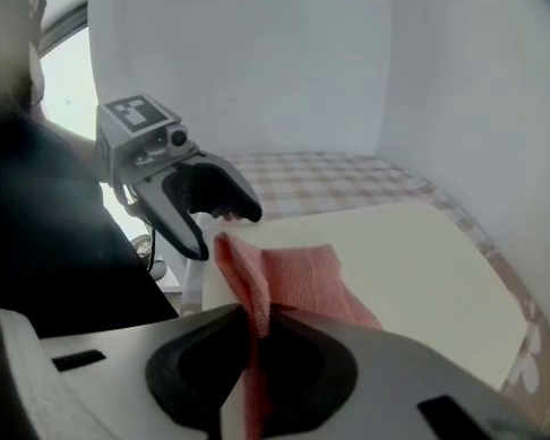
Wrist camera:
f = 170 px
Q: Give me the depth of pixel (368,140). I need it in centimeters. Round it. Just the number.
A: 66
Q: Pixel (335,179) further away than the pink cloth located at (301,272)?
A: Yes.
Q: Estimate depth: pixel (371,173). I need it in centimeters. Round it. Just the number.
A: 48
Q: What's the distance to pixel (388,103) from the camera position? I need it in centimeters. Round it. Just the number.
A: 55
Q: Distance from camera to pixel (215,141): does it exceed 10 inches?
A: Yes.
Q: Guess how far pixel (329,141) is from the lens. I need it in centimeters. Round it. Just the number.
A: 64
